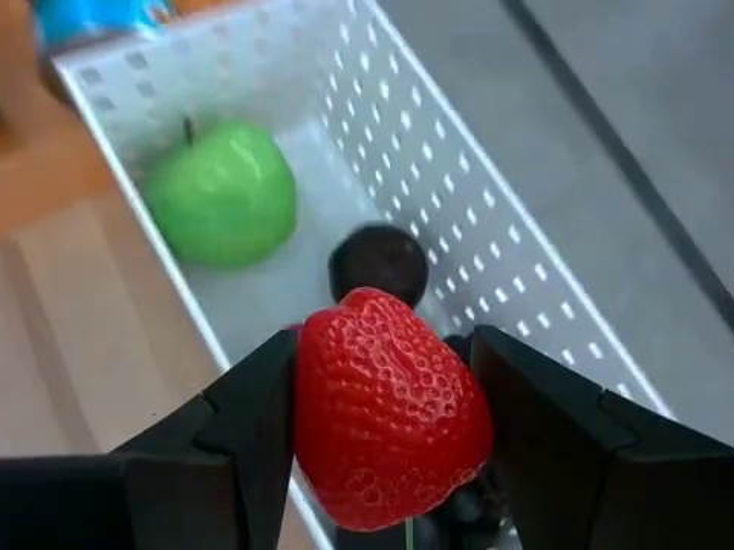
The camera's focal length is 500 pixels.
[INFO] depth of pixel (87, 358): 27.4 cm
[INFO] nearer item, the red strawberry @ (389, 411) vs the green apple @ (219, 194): The red strawberry
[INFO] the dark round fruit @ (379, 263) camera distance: 26.7 cm
